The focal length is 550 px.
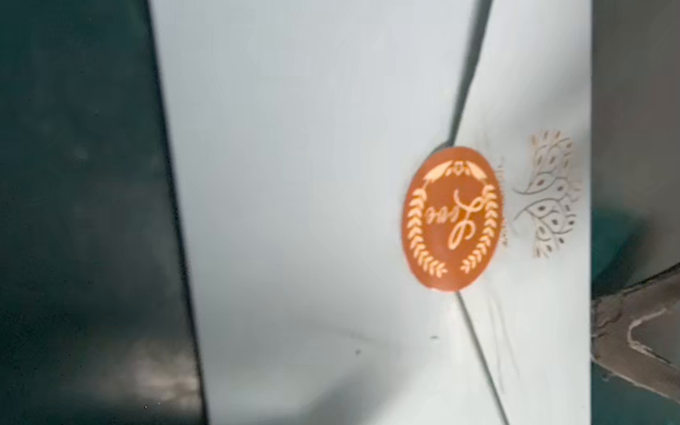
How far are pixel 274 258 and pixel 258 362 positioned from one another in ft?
0.055

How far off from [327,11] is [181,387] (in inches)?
2.42

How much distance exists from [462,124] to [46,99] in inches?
2.91

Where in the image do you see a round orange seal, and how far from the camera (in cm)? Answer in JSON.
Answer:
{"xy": [452, 219], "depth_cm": 11.6}

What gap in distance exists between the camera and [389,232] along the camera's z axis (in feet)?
0.355

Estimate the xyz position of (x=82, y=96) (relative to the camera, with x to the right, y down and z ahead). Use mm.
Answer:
(-32, -14, 78)

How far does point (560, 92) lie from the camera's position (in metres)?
0.132

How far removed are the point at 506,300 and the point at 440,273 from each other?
0.085ft

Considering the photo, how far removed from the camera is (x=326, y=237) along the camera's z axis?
100 millimetres

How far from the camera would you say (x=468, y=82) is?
0.375 ft

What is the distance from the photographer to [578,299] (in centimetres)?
15.0

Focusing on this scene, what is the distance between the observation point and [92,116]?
0.079 metres

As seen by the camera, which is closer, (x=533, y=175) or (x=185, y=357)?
(x=185, y=357)

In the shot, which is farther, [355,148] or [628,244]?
[628,244]

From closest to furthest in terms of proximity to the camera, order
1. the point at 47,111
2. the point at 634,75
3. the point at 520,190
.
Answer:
the point at 47,111 < the point at 520,190 < the point at 634,75

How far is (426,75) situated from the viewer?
0.108 m

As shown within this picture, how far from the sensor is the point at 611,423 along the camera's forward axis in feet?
0.568

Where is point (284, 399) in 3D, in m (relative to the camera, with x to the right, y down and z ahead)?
(-0.009, 0.031, 0.100)
